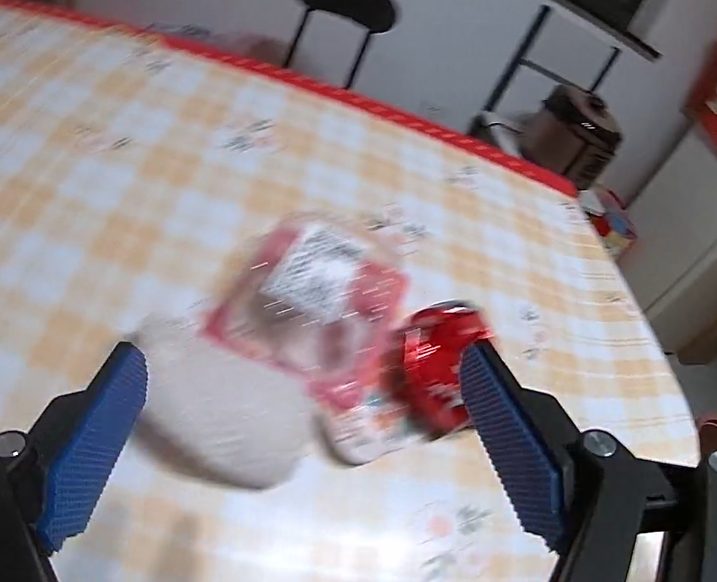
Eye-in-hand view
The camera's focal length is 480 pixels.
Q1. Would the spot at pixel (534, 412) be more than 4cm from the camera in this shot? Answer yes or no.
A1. yes

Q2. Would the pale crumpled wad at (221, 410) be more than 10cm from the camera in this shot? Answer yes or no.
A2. yes

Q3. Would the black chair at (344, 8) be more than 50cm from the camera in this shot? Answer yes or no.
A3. yes

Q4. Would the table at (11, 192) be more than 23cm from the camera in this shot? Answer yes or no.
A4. yes

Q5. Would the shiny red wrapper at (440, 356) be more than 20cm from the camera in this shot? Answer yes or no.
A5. yes

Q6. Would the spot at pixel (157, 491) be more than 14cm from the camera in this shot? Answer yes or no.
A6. yes

